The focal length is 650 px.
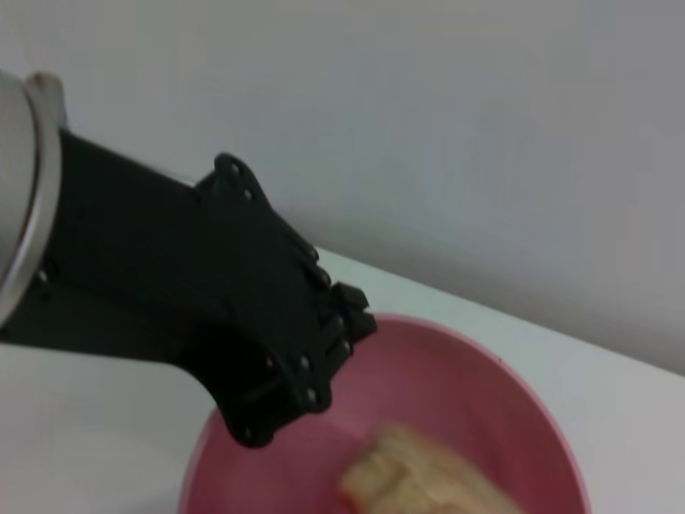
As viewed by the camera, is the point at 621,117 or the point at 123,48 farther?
the point at 123,48

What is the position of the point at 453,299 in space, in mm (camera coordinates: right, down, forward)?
(75, 30, 470)

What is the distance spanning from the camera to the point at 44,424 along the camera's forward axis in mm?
386

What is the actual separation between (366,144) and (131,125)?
0.24 metres

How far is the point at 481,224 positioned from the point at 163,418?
239 millimetres

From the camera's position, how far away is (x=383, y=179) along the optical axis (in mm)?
458

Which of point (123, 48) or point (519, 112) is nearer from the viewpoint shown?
point (519, 112)

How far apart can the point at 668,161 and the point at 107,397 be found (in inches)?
13.87

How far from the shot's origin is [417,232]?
47.4 cm

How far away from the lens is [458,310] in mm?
463

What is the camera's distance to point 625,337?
0.45 m

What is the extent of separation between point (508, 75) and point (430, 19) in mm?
54

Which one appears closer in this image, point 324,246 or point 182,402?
point 182,402

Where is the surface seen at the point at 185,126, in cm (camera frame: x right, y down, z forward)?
(-13.4, -10.8, 53.2)

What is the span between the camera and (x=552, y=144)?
0.38 m

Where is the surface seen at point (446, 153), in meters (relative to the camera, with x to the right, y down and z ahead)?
(0.063, -0.068, 0.419)

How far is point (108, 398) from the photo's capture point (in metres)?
0.40

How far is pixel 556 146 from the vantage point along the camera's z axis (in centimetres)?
37.9

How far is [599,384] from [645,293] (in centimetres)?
6.5

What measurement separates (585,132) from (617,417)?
17.4cm

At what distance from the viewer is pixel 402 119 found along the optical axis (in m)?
0.42
